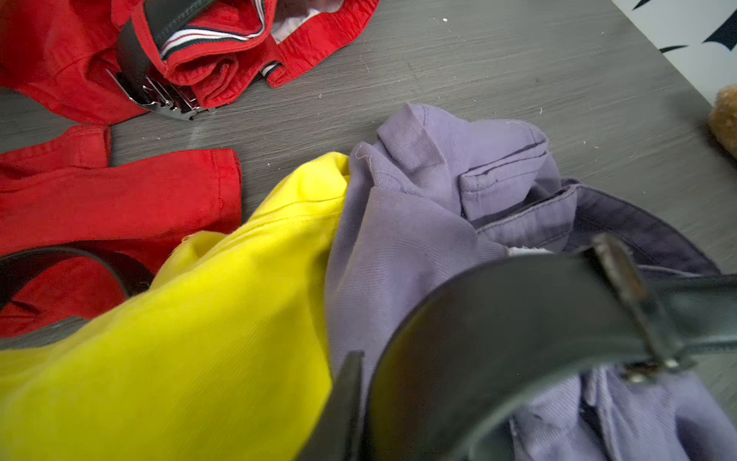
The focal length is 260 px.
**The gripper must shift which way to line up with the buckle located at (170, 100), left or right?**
Left

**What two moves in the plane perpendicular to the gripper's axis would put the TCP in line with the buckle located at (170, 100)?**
Left by 0.20 m; up by 0.07 m

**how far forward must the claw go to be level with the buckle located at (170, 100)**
Around 0.21 m

